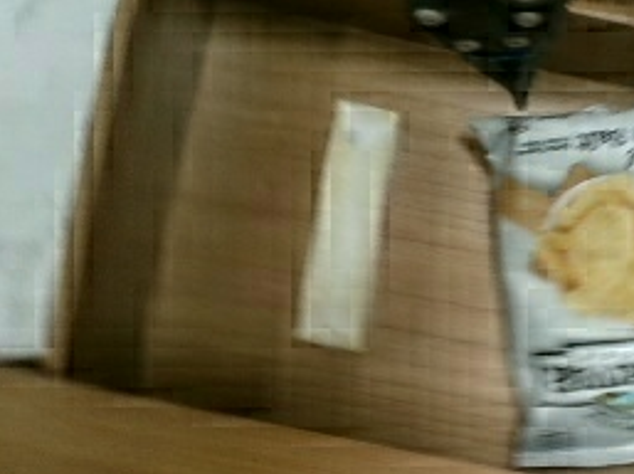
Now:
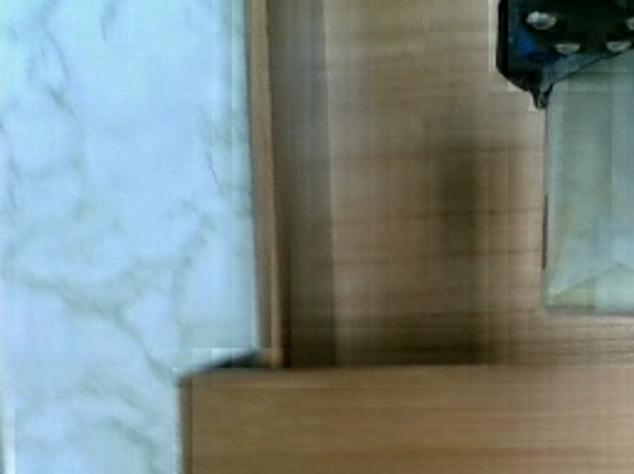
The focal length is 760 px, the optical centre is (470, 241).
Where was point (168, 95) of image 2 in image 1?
[58, 99]
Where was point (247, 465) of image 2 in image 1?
[3, 451]
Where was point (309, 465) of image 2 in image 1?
[55, 463]
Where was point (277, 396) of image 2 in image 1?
[43, 398]
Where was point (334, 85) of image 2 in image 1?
[199, 131]
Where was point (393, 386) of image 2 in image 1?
[143, 413]
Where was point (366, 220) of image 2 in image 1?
[196, 255]
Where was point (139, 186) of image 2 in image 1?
[11, 172]
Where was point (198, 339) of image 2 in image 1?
[28, 321]
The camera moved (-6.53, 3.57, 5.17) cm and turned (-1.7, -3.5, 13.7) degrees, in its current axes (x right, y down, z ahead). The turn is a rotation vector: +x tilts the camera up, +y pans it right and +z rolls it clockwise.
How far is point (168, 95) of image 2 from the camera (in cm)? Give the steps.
Match in image 1: (58, 99)
Lens distortion: small
Corrected for the turn = (58, 99) rotated by (1.7, 3.5, -13.7) degrees = (91, 174)
Shift in y = 174 − 95 = 79 px
Pixels from centre = 174 − 241 = -67 px
Depth = (focal length × move down − pixels from centre × move ahead) ÷ shift = (760 × 3.57 − (-67) × 5.17) ÷ 79 = (2713.2 − (-346.39)) ÷ 79 = 3059.59 ÷ 79 = 38.7 cm
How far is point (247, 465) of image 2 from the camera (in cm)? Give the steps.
Match in image 1: (3, 451)
Lens distortion: small
Corrected for the turn = (3, 451) rotated by (1.7, 3.5, -13.7) degrees = (125, 515)
Shift in x = 125 − 247 = -122 px
Pixels from centre = 125 − 470 = -345 px
Depth = (focal length × move right − pixels from centre × move ahead) ÷ shift = (760 × (-6.53) − (-345) × 5.17) ÷ (-122) = (-4962.8 − (-1783.65)) ÷ (-122) = -3179.15 ÷ (-122) = 26.1 cm
